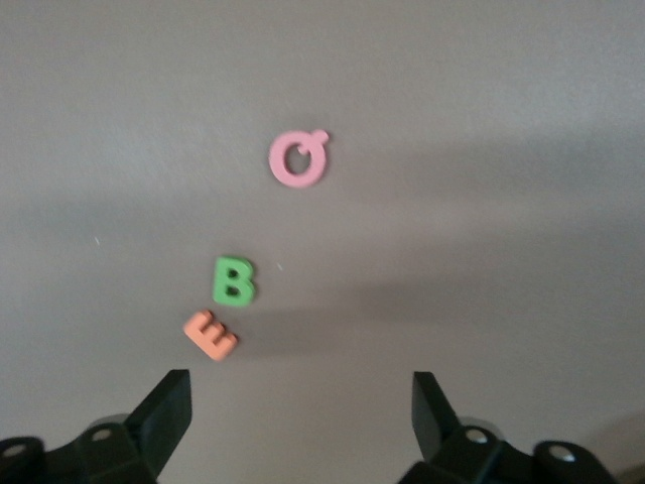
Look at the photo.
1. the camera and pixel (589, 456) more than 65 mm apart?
yep
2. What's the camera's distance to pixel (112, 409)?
That's 291 mm.
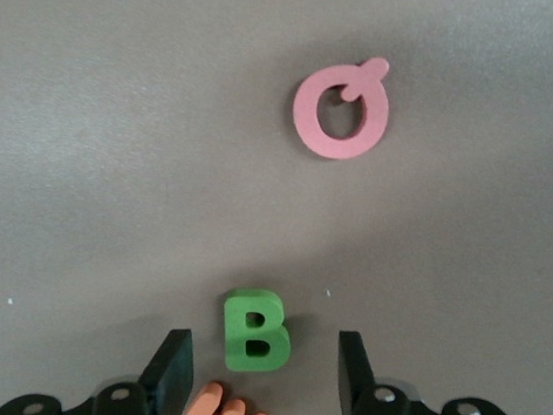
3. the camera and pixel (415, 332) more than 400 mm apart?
nope
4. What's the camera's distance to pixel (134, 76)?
That's 163 mm.
